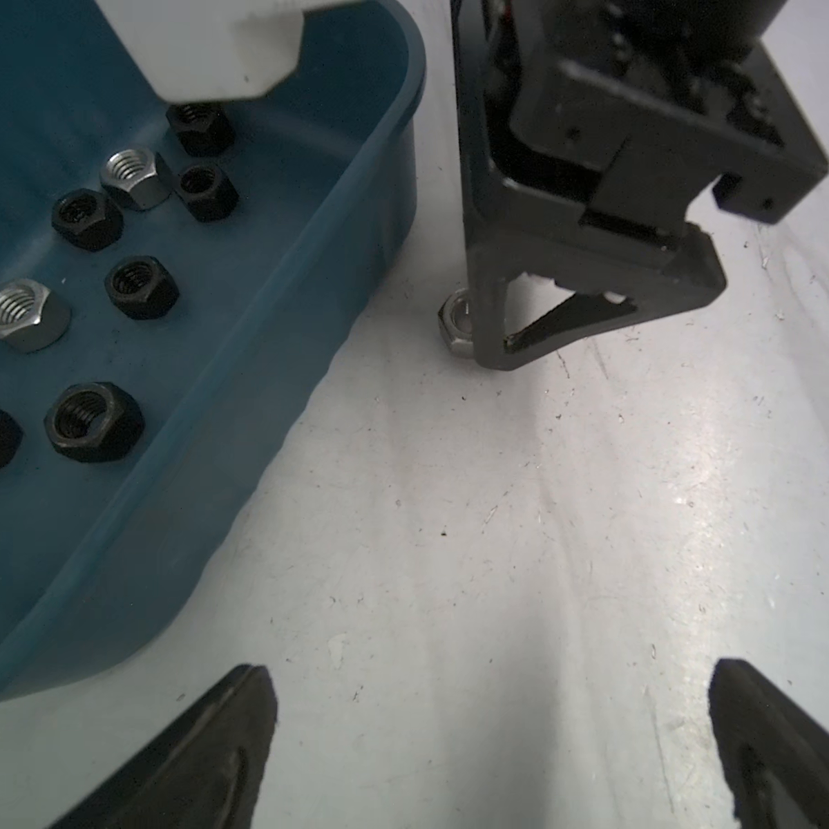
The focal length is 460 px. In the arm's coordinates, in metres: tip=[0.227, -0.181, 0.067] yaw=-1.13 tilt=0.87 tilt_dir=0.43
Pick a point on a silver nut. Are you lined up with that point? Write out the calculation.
Silver nut: pixel (24, 315)
Going straight down, the gripper lands at: (470, 659)
Gap right in the picture ~ -0.163 m
Gap up in the picture ~ 0.109 m
Picture right, in the arm's axes = (cos(yaw), sin(yaw)) = (cos(-1.13), sin(-1.13)) = (0.427, -0.904)
Picture up, in the arm's axes = (-sin(yaw), cos(yaw)) = (0.904, 0.427)
Move = gap right * picture right + gap up * picture up = -0.163 * (0.427, -0.904) + 0.109 * (0.904, 0.427) = (0.029, 0.194) m
New position = tip + move = (0.227, -0.181) + (0.029, 0.194) = (0.256, 0.013) m
Distance to move = sqrt(0.029**2 + 0.194**2) = 0.196 m
Lined up (within 0.02 m)? 0.196 >= 0.02, so no
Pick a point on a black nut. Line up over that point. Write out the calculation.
Black nut: pixel (93, 418)
Going straight down, the gripper lands at: (470, 659)
Gap right in the picture ~ -0.133 m
Gap up in the picture ~ 0.074 m
Picture right, in the arm's axes = (cos(yaw), sin(yaw)) = (cos(-1.13), sin(-1.13)) = (0.427, -0.904)
Picture up, in the arm's axes = (-sin(yaw), cos(yaw)) = (0.904, 0.427)
Move = gap right * picture right + gap up * picture up = -0.133 * (0.427, -0.904) + 0.074 * (0.904, 0.427) = (0.010, 0.152) m
New position = tip + move = (0.227, -0.181) + (0.010, 0.152) = (0.237, -0.029) m
Distance to move = sqrt(0.010**2 + 0.152**2) = 0.152 m
Lined up already (within 0.02 m)? 0.152 >= 0.02, so no
